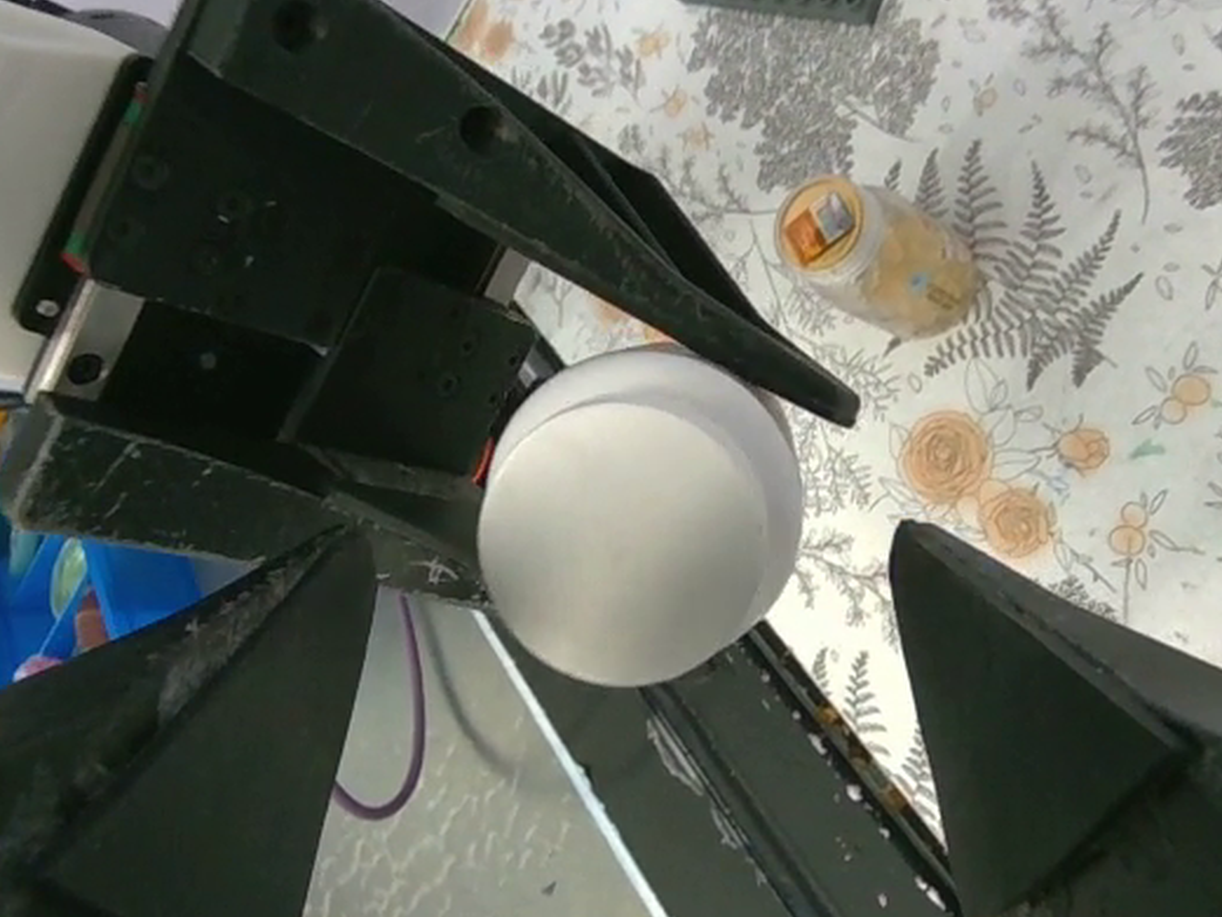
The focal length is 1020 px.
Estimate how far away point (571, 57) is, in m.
0.623
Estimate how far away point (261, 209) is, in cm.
17.3
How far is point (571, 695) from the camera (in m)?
0.542
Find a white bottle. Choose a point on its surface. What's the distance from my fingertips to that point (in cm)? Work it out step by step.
Where the fingertips would meet: at (630, 540), depth ~ 14.9 cm
White bottle: at (643, 503), depth ~ 13.2 cm
Forward = object depth - fingertip depth = 13.2 - 14.9 = -1.7 cm
Right of the fingertips ~ 0.2 cm
Down from the fingertips ~ -0.7 cm
Straight-line distance = sqrt(forward**2 + right**2 + down**2) = sqrt((-1.7)**2 + 0.2**2 + (-0.7)**2) = 1.8 cm
